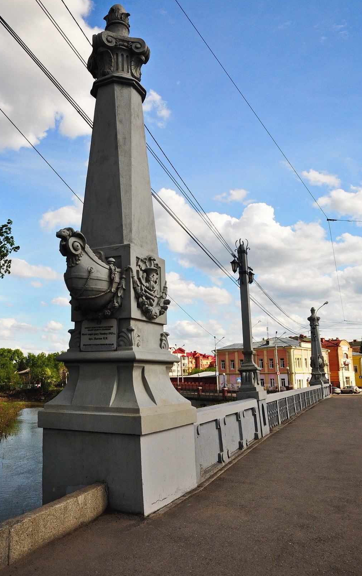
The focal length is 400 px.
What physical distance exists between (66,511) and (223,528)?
139 cm

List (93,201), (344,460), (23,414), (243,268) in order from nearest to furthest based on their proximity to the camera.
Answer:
(93,201), (344,460), (243,268), (23,414)

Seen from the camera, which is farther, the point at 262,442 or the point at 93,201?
the point at 262,442

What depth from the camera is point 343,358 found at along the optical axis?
2893 inches

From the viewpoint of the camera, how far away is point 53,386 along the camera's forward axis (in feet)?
254

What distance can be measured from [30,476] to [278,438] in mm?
5582

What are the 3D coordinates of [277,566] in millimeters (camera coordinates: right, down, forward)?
(696, 2003, 2840)

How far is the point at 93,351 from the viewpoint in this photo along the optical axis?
442 centimetres

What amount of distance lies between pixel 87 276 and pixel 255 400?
20.6 ft

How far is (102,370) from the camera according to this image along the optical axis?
435 cm

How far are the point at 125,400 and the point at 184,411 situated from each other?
888mm

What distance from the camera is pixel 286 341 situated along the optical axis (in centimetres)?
6241

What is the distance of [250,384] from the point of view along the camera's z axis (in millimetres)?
10092

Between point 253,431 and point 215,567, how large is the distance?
20.5ft

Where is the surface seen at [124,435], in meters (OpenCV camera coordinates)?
(-0.55, 1.43, 3.84)

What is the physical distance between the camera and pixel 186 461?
4.56 m

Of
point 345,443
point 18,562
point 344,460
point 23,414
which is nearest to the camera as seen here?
point 18,562

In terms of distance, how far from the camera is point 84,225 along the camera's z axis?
4.94 meters

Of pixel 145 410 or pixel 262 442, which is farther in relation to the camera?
pixel 262 442

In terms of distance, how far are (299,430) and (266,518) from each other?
731cm

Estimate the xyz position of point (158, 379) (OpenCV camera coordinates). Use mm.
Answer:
(-268, 1062, 4630)

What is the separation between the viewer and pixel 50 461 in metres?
4.22

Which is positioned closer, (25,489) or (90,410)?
(90,410)
